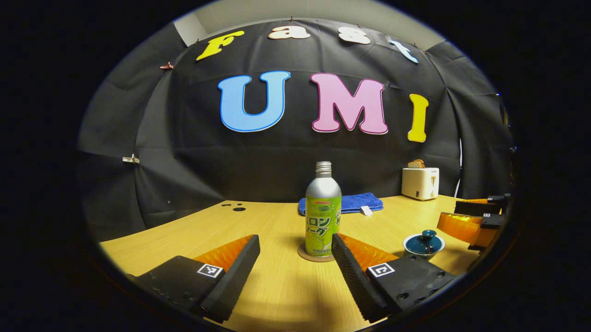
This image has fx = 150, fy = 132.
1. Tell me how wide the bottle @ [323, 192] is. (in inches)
Probably around 2.5 inches.
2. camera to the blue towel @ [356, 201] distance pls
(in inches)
Somewhere near 22.6 inches.
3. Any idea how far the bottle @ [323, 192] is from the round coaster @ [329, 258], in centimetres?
Straight line: 15.8 centimetres.
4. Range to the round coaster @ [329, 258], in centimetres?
Depth: 23.4 centimetres.
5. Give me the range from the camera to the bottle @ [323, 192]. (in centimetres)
The bottle @ [323, 192] sits about 23.6 centimetres away.
